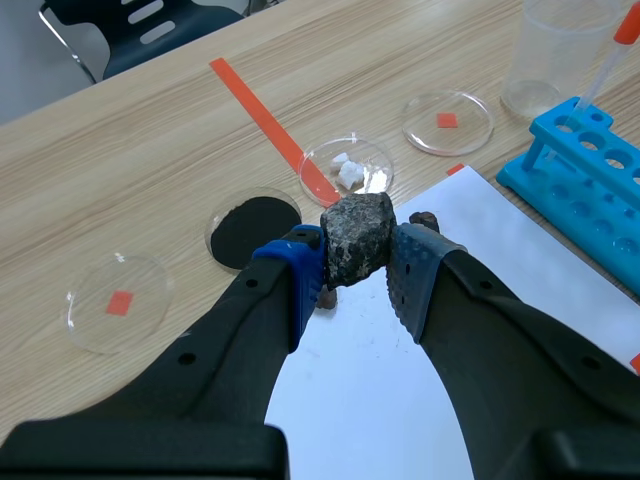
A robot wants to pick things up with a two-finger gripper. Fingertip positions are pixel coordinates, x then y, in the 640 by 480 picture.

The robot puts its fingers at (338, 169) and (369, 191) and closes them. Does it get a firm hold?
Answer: No

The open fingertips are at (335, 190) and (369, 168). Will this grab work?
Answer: Yes

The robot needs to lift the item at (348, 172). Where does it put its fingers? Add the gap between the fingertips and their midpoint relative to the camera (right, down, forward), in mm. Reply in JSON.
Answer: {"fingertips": [[326, 178], [368, 166]], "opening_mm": 40, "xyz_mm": [22, -70, 368]}

